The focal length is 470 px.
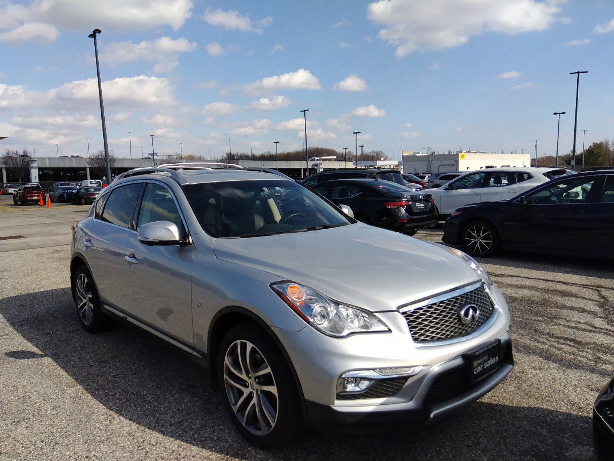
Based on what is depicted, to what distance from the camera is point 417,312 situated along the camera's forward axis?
2.55 meters

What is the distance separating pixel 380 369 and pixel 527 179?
10830 mm

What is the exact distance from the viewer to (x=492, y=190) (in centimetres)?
1195

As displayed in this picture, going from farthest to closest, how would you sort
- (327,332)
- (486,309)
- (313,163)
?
1. (313,163)
2. (486,309)
3. (327,332)

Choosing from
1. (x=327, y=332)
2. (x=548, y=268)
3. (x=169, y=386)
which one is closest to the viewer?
(x=327, y=332)

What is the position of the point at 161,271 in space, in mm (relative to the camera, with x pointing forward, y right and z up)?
(3516, -1089, -303)

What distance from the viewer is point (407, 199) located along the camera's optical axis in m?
9.62

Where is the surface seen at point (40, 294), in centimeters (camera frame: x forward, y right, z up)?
(681, -385, -93)

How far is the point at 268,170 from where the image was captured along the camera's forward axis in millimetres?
5355

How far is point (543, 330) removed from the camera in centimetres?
469

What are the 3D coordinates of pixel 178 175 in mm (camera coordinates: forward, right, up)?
(4043, -1103, 470)

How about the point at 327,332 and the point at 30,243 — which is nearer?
the point at 327,332

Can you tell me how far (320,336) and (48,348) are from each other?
11.4 feet

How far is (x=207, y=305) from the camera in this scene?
3020mm

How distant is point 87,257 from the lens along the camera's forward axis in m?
4.78

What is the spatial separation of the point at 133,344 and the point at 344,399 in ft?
9.73

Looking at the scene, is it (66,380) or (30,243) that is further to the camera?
(30,243)

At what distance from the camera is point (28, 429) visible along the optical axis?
3119mm

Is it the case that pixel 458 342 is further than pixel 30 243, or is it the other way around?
pixel 30 243

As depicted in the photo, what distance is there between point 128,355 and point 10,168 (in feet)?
292

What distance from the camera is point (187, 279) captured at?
10.6 feet

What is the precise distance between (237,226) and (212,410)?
4.33ft

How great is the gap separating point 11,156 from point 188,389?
90.7 meters
